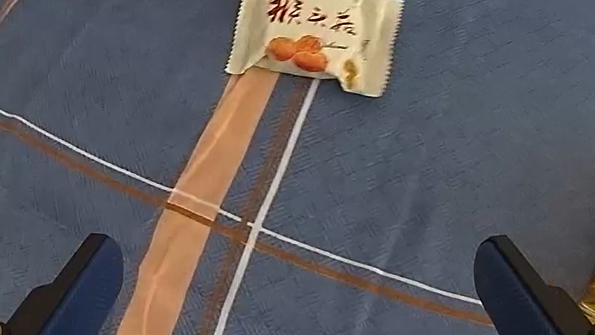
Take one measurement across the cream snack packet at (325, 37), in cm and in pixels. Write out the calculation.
True size: about 8.7 cm
Edges: (237, 21), (392, 50)
Size in pixels = sqrt((392 - 237)^2 + (50 - 21)^2) = 158 px
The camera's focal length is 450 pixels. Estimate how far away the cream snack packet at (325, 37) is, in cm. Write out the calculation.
Distance from the camera = focal length * true size / size in pixels = 450 * 8.7 / 158 = 24.8 cm
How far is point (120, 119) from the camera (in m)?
0.23
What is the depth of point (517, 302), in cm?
8.1
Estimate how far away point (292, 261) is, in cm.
19.8
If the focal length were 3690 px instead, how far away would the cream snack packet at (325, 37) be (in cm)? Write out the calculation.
Distance from the camera = focal length * true size / size in pixels = 3690 * 8.7 / 158 = 203.2 cm
